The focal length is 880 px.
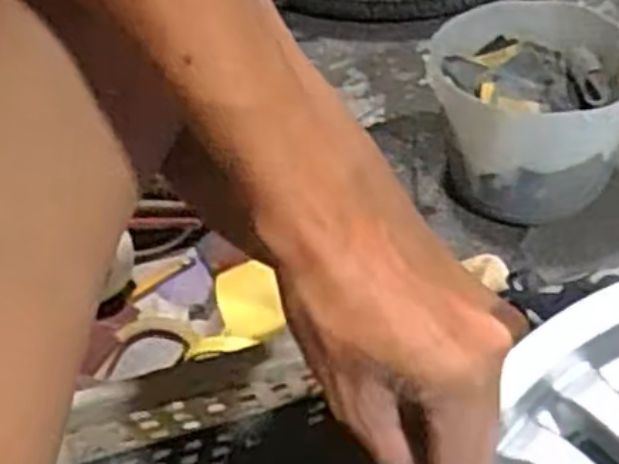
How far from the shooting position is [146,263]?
2.736 ft

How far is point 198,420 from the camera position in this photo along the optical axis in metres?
0.729

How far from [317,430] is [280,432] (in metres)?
0.029

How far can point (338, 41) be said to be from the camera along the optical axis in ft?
3.286

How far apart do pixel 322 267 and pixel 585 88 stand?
457 millimetres

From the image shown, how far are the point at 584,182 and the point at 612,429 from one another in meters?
0.299

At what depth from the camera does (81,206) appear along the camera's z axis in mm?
403

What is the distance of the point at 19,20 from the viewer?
394mm

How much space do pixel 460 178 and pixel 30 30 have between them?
0.447 metres

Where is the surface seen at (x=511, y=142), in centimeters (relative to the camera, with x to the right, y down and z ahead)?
(16.3, -7.2, 69.2)

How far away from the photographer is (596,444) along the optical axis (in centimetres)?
48.5

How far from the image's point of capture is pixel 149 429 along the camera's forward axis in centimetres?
71.5

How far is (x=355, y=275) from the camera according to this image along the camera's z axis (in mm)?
351

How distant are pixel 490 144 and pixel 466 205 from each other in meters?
0.105

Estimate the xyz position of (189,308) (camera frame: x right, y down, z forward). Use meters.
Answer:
(-0.097, 0.065, 0.802)

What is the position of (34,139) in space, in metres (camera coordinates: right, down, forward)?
(-0.110, -0.039, 0.398)

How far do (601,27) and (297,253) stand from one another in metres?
0.495

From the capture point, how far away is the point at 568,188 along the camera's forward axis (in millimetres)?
730
